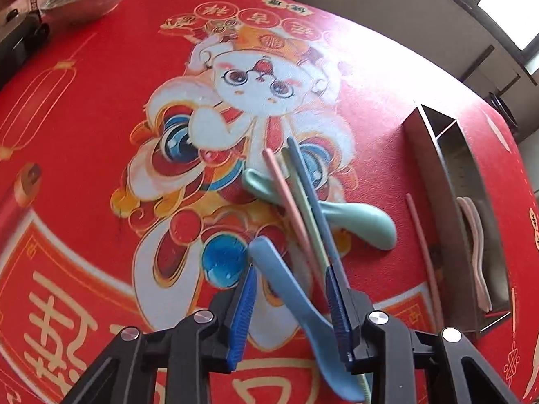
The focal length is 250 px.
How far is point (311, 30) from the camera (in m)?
0.345
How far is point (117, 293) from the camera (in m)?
0.137
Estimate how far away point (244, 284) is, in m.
0.106
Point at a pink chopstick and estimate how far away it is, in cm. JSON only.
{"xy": [283, 190], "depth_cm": 18.9}
